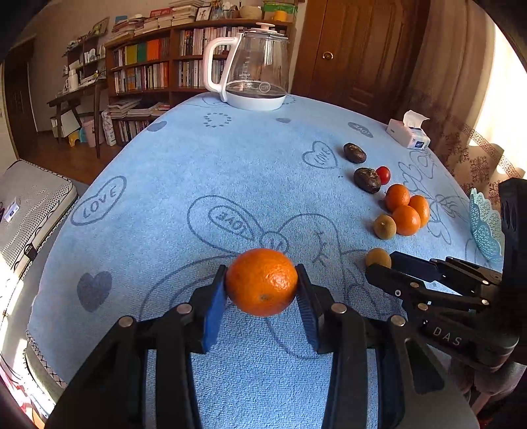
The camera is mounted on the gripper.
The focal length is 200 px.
- Using a camera frame where z increases straight out from the lens, is the z value of the orange at pixel 262,277 larger than that of the red tomato at pixel 383,172?
- no
- Between the red tomato at pixel 383,172 and the orange at pixel 262,277, which has the larger pixel column number, counting from the image's left edge: the orange at pixel 262,277 or the red tomato at pixel 383,172?
- the red tomato
- If this photo were flipped left to right, would the orange at pixel 262,277 appear to the left or right of the red tomato at pixel 383,172?
- right
